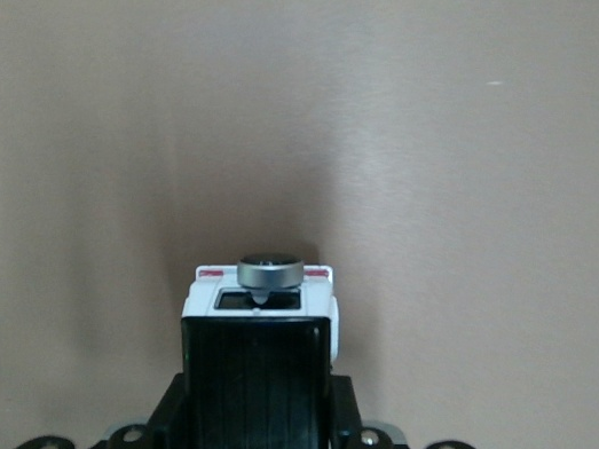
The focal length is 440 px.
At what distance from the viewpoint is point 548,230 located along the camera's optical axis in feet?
0.596

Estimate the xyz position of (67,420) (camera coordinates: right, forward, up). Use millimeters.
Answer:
(-99, 183, -84)

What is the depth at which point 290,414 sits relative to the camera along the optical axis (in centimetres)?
13.0

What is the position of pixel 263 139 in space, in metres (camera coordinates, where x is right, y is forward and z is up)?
(-0.014, 0.174, 0.033)

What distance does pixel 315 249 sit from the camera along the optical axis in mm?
179

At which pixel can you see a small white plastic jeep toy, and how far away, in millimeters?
(260, 307), 132 millimeters

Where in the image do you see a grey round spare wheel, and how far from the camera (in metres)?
[270,272], 0.135 metres

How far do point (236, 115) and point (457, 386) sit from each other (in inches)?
5.74

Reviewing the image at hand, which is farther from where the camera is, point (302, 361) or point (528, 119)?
point (528, 119)

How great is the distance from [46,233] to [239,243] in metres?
0.077

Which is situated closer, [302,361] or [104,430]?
[302,361]

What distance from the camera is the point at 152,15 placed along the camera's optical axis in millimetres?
167

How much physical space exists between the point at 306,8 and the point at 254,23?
0.020 metres

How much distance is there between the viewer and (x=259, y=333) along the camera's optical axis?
5.00 inches

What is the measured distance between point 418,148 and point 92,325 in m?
0.150

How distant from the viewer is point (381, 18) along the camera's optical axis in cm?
17.1

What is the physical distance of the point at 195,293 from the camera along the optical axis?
13.9cm

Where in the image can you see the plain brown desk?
[475, 170]

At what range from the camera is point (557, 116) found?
6.97 inches

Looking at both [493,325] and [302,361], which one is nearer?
[302,361]
